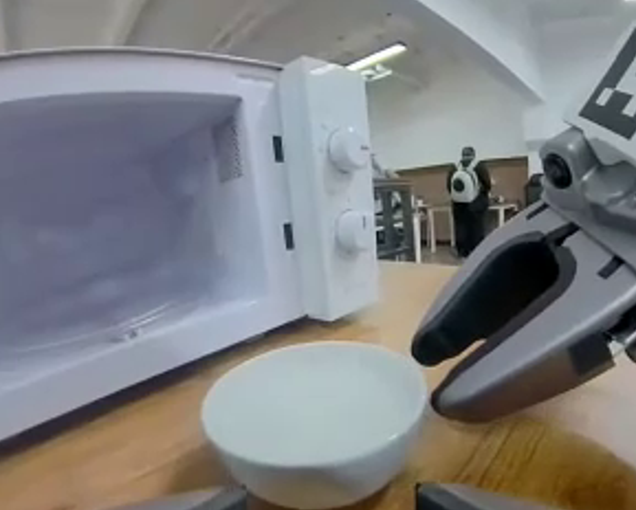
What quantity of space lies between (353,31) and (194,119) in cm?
447.0

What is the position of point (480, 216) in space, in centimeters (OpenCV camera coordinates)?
(188.4, -50.5, 370.4)

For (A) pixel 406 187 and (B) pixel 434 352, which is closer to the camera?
(B) pixel 434 352

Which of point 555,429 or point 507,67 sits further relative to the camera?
point 507,67

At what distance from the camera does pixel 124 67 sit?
0.696ft

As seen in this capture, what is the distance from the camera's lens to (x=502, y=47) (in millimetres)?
2813

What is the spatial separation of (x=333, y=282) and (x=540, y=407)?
0.673ft

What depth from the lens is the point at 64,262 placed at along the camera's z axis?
402 mm

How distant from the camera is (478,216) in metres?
3.709

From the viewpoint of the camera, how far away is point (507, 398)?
0.112 metres

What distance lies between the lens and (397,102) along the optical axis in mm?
5063

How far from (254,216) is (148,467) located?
216mm

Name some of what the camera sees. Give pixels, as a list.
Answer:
- bowl (318, 420)

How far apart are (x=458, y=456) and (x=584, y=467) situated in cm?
6.6

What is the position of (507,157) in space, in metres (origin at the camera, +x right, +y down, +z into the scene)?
(2.544, -1.434, 4.235)

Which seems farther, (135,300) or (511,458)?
(135,300)

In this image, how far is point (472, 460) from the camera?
0.134 metres

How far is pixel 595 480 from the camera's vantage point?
0.103 meters
